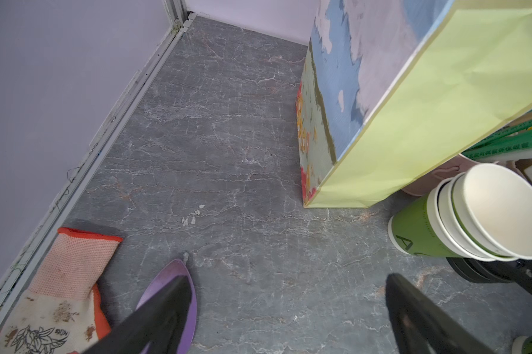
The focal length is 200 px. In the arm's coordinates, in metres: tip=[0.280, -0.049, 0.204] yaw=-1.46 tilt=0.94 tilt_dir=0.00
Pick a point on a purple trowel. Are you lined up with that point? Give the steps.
Purple trowel: pixel (174, 269)
Going straight down, the gripper lands at: (259, 286)
Offset right in the picture ~ -0.106 m
Offset up in the picture ~ 0.018 m
Picture right, in the arm's axes = (cos(yaw), sin(yaw)) = (cos(-1.46), sin(-1.46)) = (0.111, -0.994)
Picture up, in the arm's axes = (-sin(yaw), cos(yaw)) = (0.994, 0.111)
Move = offset right * picture right + offset up * picture up = -0.106 * (0.111, -0.994) + 0.018 * (0.994, 0.111) = (0.006, 0.107) m
Goal = tip + move = (0.280, -0.049) + (0.006, 0.107) = (0.286, 0.058) m
Length of the move = sqrt(0.006**2 + 0.107**2) = 0.107 m
Lined up (within 0.02 m)? 0.107 >= 0.02, so no
